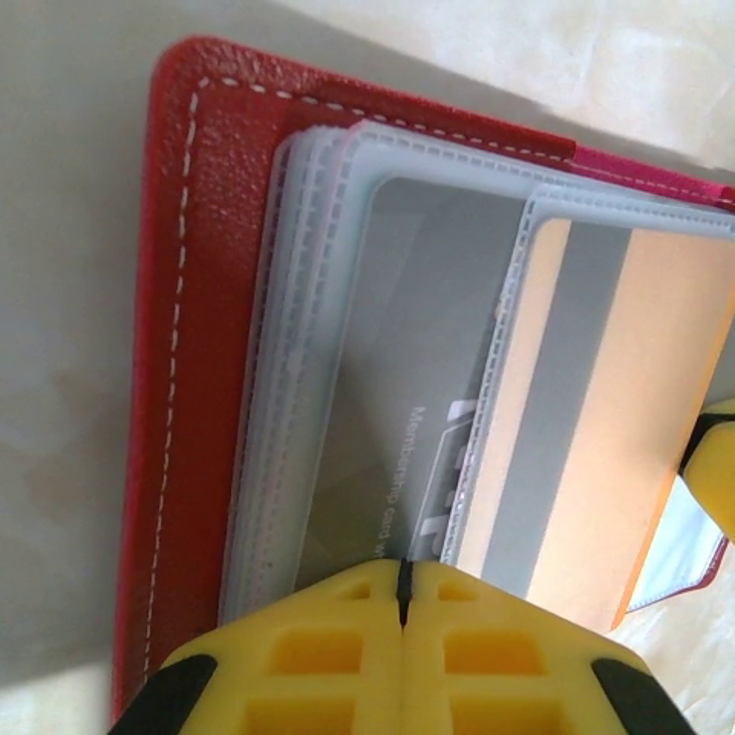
whats the distance to the grey card near (409, 339) from the gripper fingers
Use millimeters. Tell me briefly.
Answer: 43 mm away.
whats the distance to the orange card near (639, 415) from the gripper fingers
Use millimeters. Tell me briefly.
Answer: 51 mm away.
